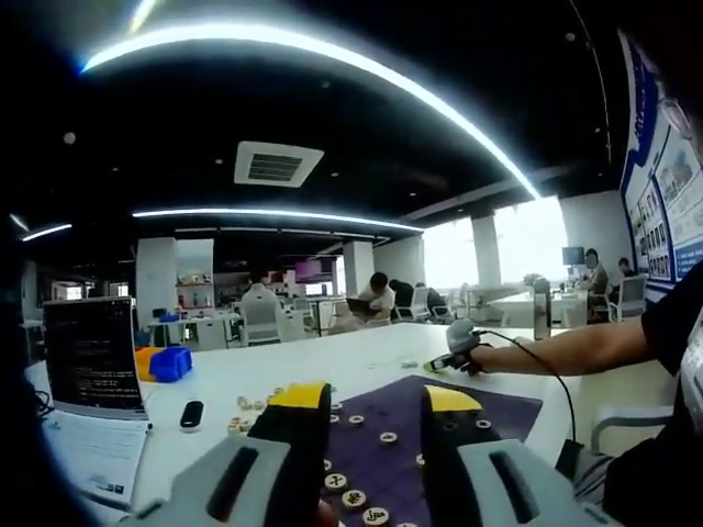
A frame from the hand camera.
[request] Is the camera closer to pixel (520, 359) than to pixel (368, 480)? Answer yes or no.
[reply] no
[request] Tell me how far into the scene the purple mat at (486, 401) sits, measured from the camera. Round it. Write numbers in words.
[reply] thirty-eight centimetres
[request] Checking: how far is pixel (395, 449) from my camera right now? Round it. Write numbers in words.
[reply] twenty-eight centimetres
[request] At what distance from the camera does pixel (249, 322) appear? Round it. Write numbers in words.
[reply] two hundred fifty-three centimetres
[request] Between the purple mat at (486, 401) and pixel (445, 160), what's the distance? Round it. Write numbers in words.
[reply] three hundred forty-four centimetres
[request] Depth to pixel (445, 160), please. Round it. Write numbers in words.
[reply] two hundred ninety-eight centimetres
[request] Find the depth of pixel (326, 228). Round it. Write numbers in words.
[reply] five hundred sixty-nine centimetres
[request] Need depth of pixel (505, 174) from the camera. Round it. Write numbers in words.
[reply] three hundred thirty centimetres
